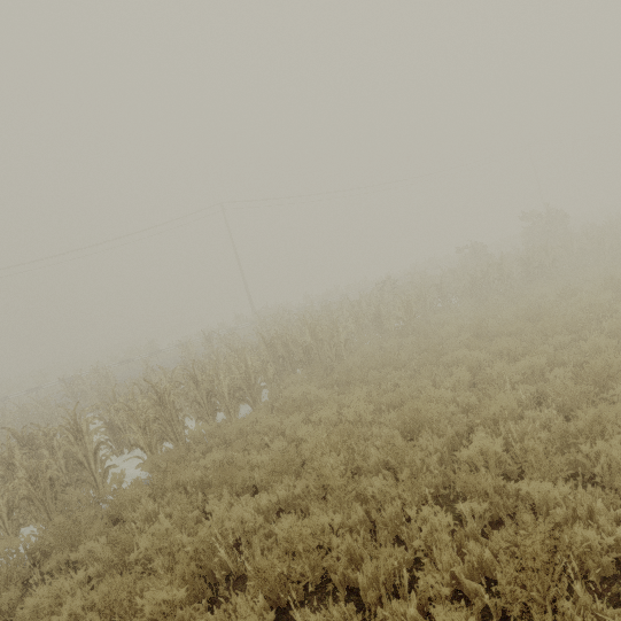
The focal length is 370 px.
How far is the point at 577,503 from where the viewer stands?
3539mm

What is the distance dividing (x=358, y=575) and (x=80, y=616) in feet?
10.6

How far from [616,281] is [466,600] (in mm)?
12175

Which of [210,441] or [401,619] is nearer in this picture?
[401,619]

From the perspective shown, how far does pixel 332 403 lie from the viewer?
772 centimetres

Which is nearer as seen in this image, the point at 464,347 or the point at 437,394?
the point at 437,394

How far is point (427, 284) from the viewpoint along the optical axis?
1828cm

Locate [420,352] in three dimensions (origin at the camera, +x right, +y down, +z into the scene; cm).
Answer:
(326, 128, 1064)

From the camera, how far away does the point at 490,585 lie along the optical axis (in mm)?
3305

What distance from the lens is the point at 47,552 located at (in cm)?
618

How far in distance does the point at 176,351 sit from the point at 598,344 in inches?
1134

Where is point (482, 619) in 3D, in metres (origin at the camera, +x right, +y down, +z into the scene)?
(1.48, 2.66, 3.04)

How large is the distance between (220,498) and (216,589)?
1754mm

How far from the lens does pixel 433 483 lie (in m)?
4.75

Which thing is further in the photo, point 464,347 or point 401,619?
point 464,347

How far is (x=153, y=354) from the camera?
1122 inches

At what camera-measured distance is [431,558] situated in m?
3.77

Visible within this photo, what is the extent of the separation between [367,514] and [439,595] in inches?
62.6

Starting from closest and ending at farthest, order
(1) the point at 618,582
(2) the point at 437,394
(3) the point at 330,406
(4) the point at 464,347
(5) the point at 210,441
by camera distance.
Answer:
(1) the point at 618,582 → (2) the point at 437,394 → (3) the point at 330,406 → (5) the point at 210,441 → (4) the point at 464,347

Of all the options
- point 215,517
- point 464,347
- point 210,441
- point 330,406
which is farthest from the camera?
point 464,347

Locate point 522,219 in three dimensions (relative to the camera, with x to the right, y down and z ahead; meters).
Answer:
(14.38, -6.06, 24.28)

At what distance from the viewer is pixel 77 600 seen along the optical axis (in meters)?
4.11
